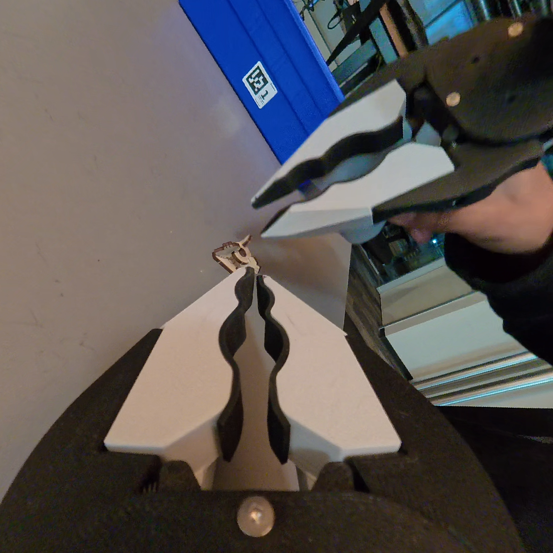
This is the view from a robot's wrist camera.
distant one of the grey counter seen at column 51, row 135, the square printed sticker seen at column 260, row 85: the square printed sticker
the small pale laser-cut wooden assembly seen at column 235, row 255 camera range: 23.3 centimeters
measured distance the square printed sticker seen at column 260, row 85 to the grey counter seen at column 51, row 135: 32.5 centimeters
camera-to-spot at pixel column 497, row 74 distance: 16.0 centimeters
closest between the spot at pixel column 525, row 510 and the spot at pixel column 524, row 25: the spot at pixel column 524, row 25
the small pale laser-cut wooden assembly seen at column 235, row 255 → the spot at pixel column 365, row 208 length: 10.5 centimeters
3D distance between the spot at pixel column 492, row 136 and the spot at pixel column 525, row 510: 22.1 centimeters
z offset the spot at pixel column 253, row 172 from the spot at pixel column 492, row 136: 20.3 centimeters
